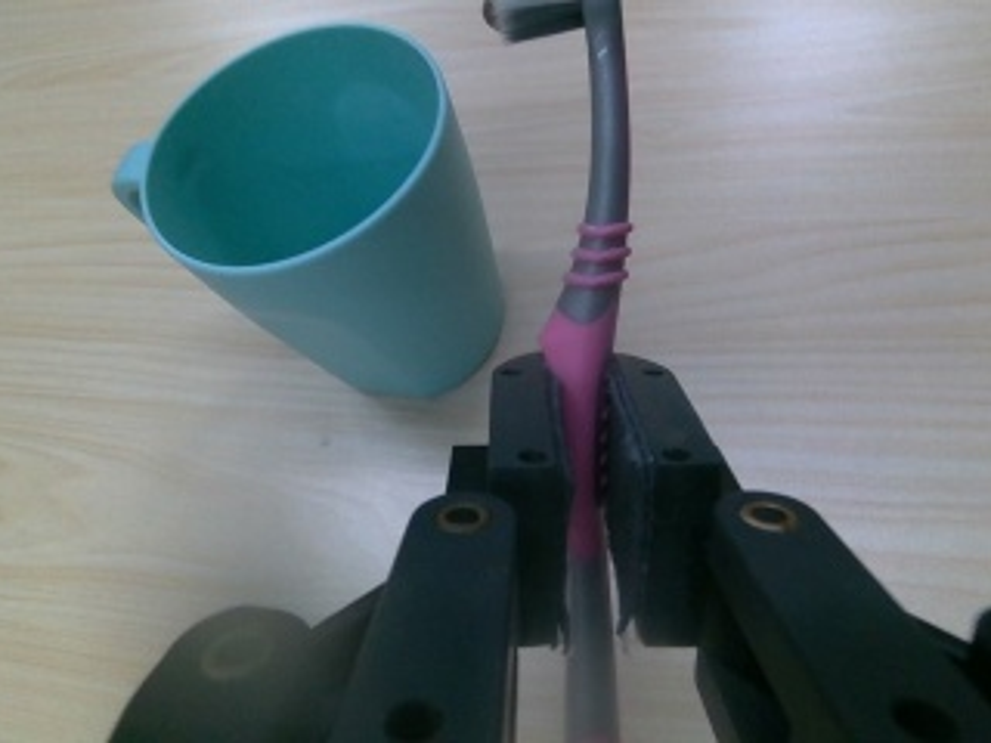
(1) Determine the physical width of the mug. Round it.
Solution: 7 cm
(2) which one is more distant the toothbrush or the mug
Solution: the mug
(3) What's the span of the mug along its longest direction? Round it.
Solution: 12 cm
